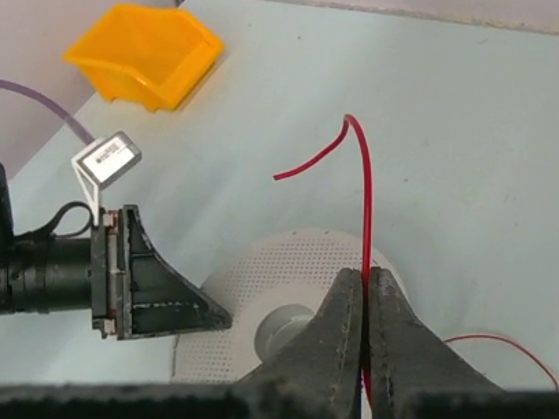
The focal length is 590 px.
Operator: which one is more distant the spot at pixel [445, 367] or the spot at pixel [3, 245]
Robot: the spot at pixel [3, 245]
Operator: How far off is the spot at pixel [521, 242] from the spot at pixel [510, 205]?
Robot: 4.3 centimetres
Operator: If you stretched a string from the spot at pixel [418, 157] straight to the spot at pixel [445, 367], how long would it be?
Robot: 54.8 centimetres
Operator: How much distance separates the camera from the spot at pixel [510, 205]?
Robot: 53.2 centimetres
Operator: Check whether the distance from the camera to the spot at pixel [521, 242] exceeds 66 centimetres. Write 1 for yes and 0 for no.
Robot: 0
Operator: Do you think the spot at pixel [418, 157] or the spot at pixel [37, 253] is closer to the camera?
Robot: the spot at pixel [37, 253]
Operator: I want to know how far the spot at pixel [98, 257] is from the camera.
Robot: 44.3 centimetres
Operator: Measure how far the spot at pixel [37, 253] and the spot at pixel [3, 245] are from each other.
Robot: 2.4 centimetres
